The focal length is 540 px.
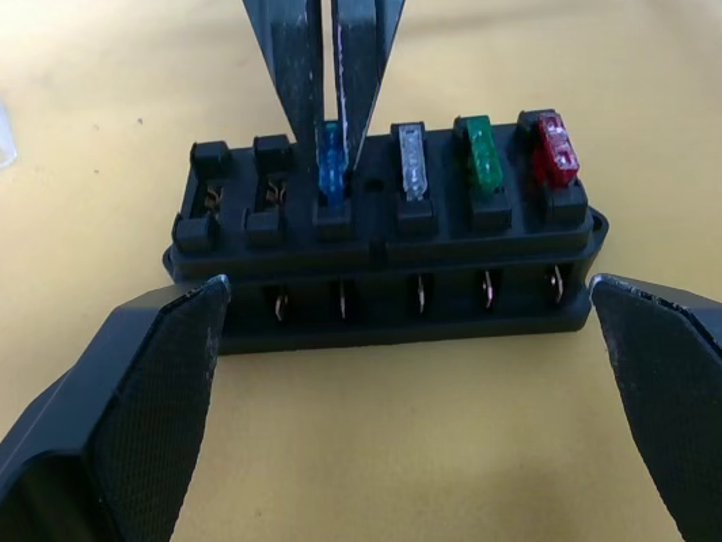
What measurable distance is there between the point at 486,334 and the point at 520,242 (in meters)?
0.026

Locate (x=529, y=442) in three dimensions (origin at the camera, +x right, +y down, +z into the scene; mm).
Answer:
(35, 35, 111)

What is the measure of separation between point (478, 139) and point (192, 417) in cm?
7.8

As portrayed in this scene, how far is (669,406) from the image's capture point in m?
0.077

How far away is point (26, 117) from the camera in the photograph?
0.193 meters

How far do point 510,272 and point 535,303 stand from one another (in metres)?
0.011

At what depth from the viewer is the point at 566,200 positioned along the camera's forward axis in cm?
10.8

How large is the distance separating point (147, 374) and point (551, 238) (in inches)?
3.18

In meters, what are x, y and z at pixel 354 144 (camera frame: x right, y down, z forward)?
(-0.001, -0.027, 0.113)

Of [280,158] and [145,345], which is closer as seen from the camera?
[145,345]

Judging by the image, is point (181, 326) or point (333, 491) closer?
point (181, 326)

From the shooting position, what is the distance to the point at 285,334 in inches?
4.86

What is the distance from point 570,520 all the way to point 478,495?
0.017 metres

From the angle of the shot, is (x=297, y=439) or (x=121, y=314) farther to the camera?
(x=297, y=439)

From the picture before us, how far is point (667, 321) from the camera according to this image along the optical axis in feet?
0.250

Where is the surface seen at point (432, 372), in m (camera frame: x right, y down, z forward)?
(0.016, 0.023, 0.124)

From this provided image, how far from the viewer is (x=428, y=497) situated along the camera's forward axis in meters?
0.108

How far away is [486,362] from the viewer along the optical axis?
4.90 inches

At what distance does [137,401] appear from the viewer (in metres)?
0.066

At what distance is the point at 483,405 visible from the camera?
0.118m
